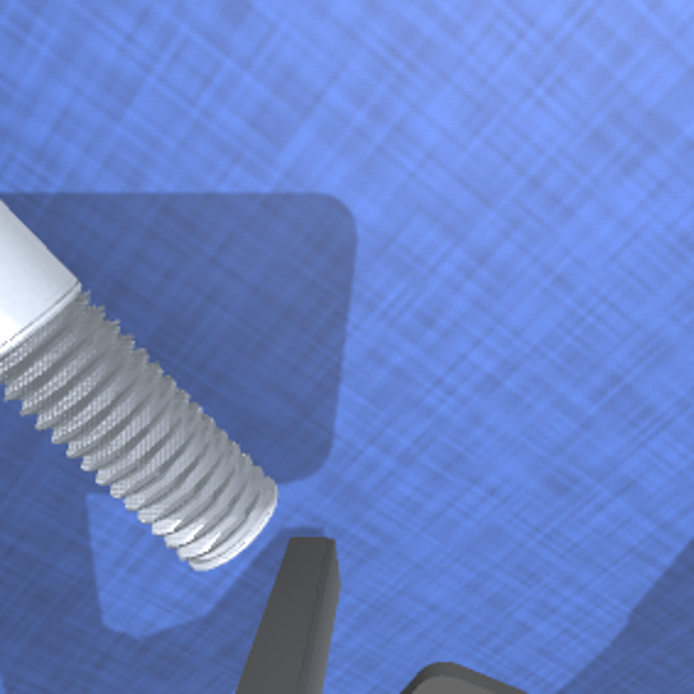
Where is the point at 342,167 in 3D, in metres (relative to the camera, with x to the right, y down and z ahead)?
(-0.001, -0.023, 0.098)

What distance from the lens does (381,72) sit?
0.091 m

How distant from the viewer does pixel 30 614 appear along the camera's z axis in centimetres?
14.8

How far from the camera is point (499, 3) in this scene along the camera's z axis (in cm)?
8.5

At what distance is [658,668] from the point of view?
13.7cm

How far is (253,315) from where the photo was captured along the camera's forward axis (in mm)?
111

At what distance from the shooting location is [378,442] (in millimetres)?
119

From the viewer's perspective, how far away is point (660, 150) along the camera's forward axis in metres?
0.090

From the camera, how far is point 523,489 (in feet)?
0.394

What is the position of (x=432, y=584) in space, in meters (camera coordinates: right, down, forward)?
(0.015, 0.041, 0.133)

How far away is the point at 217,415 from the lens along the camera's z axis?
0.395 feet
